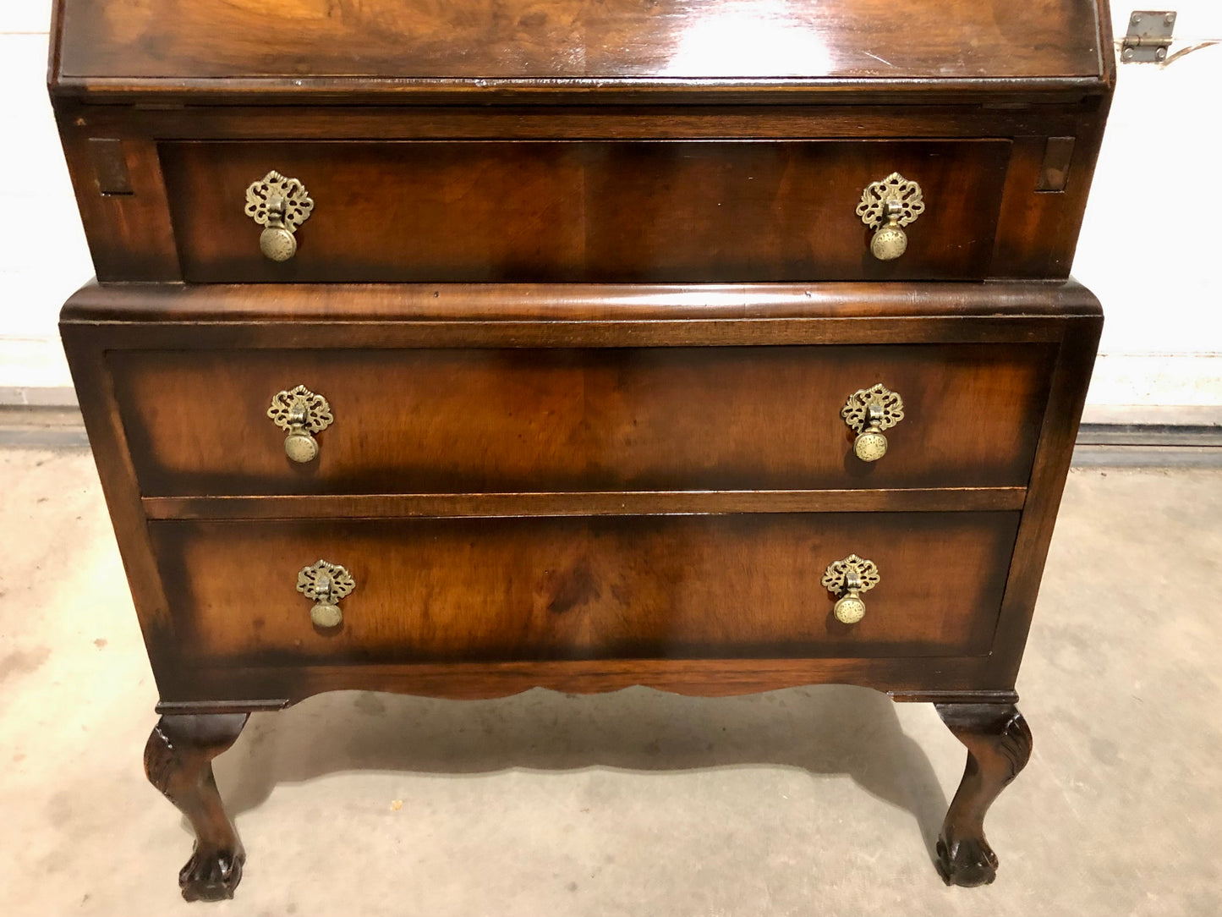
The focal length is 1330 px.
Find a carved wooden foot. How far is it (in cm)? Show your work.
Position in the image: (979, 785)
Edges: (961, 884), (994, 705)
Size in pixels = sqrt((994 - 961)^2 + (884 - 705)^2) = 182 px
Real size: about 16.7 cm
Distance = focal length * real size / size in pixels = 1330 * 16.7 / 182 = 122.0 cm
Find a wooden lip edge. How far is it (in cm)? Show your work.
Position in the image: (541, 88)
Edges: (50, 88), (1106, 88)
Size in pixels = 1106 - 50 = 1056 px
Real size: about 75.6 cm
Distance = focal length * real size / size in pixels = 1330 * 75.6 / 1056 = 95.2 cm
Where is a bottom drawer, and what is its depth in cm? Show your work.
Position in the image: (583, 586)
Edges: (167, 592), (1005, 579)
Size in pixels = sqrt((1005 - 167)^2 + (592 - 579)^2) = 838 px
Real size: about 70.8 cm
Distance = focal length * real size / size in pixels = 1330 * 70.8 / 838 = 112.4 cm
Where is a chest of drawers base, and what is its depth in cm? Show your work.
Position in the image: (582, 502)
Edges: (112, 502), (1059, 494)
Size in pixels = sqrt((1059 - 112)^2 + (502 - 494)^2) = 947 px
Real size: about 77.0 cm
Distance = focal length * real size / size in pixels = 1330 * 77.0 / 947 = 108.1 cm
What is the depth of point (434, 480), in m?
1.080
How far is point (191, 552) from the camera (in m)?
1.096
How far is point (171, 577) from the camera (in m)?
1.103
